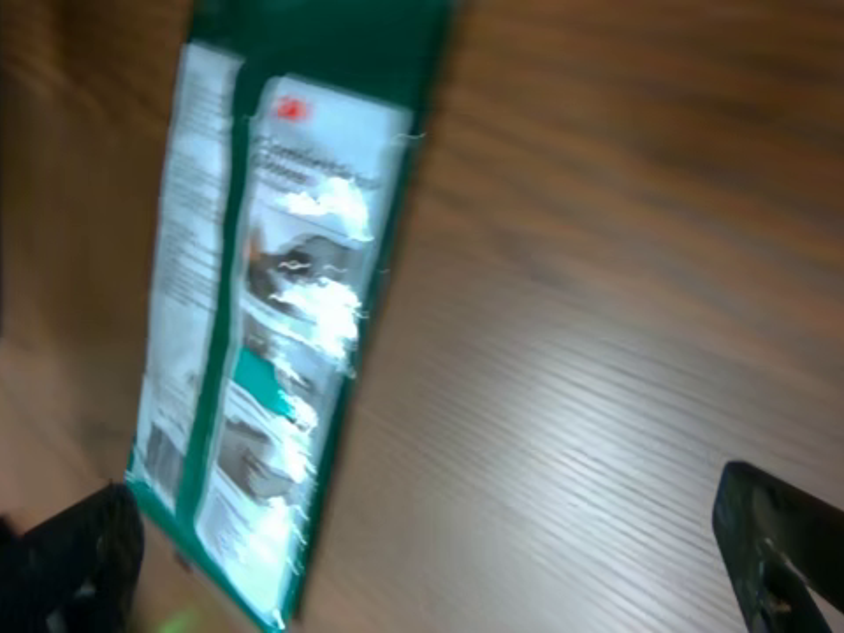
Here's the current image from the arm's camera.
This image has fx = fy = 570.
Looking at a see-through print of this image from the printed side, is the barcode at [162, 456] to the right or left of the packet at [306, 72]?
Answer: left
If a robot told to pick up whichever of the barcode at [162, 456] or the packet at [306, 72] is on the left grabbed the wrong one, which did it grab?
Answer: the packet
